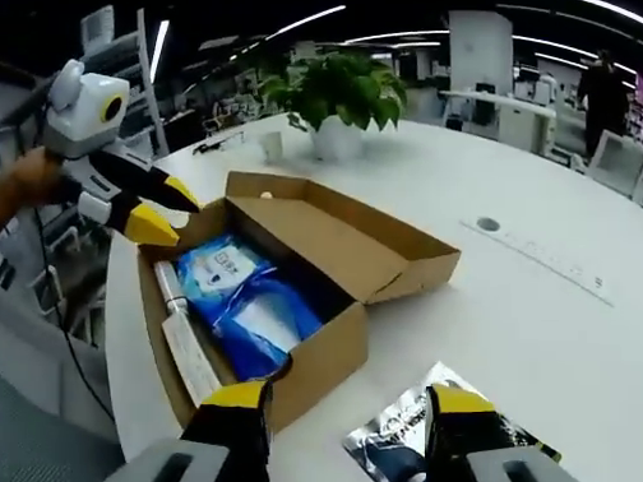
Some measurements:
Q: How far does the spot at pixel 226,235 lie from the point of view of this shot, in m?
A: 0.396 m
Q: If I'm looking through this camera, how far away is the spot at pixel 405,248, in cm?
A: 32.6 cm
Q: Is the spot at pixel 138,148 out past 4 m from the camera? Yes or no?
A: no
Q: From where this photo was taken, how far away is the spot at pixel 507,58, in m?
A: 3.291 m
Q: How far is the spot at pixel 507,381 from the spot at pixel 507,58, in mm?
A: 5782 mm
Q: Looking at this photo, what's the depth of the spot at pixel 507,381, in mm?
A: 182 mm
